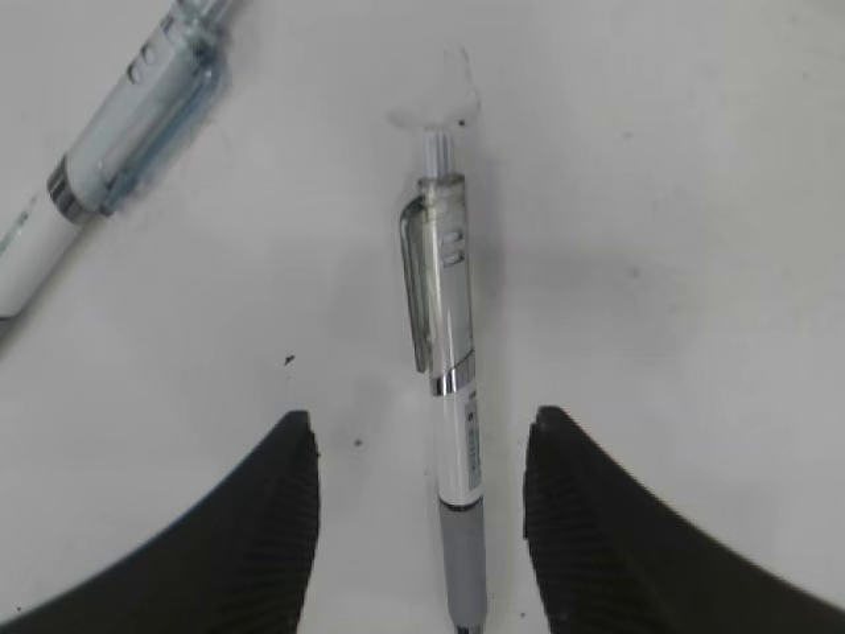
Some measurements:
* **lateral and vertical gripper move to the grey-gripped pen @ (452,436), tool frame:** Right 1 centimetre, then down 3 centimetres.
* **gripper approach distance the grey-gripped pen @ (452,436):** 3 centimetres.
